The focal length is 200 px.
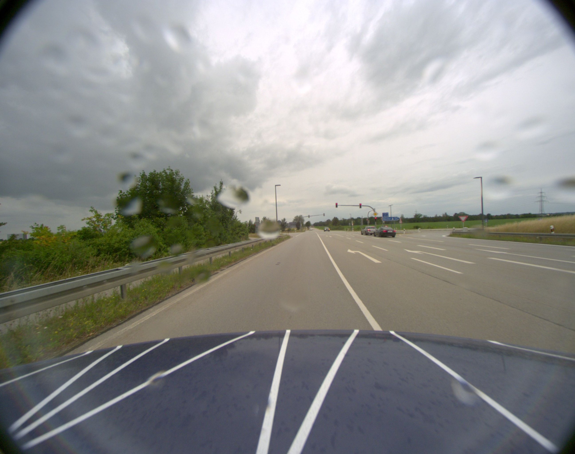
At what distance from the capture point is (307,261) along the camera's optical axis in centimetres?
954

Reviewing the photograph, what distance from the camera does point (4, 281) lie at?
5.87 m

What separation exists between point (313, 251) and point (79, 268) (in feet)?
37.2

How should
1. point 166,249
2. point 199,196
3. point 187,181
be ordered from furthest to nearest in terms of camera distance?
1. point 199,196
2. point 187,181
3. point 166,249

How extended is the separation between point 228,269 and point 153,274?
11.1 feet

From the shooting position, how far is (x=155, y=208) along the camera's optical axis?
45.2 ft

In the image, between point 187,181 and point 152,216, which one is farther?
point 187,181

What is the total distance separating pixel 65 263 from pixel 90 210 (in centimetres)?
384

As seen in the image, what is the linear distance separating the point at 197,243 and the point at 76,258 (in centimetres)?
678

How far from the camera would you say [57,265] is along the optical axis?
646 cm

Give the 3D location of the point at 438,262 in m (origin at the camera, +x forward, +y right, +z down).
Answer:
(8.70, 6.44, 1.44)

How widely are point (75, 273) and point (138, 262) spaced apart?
319cm

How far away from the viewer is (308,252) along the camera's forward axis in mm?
12811

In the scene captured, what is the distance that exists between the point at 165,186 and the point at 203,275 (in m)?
9.05

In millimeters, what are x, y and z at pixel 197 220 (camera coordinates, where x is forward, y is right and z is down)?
(15986, -7254, -666)

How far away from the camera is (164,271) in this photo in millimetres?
5259

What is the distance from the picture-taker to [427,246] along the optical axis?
1507 centimetres

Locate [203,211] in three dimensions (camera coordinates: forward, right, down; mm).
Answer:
(18001, -7622, -1596)

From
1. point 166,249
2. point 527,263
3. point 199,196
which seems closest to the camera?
point 527,263

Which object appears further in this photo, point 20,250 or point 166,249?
point 166,249

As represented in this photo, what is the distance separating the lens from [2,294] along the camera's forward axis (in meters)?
5.21

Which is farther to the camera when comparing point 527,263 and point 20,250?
point 527,263

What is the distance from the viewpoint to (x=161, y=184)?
13.7 metres
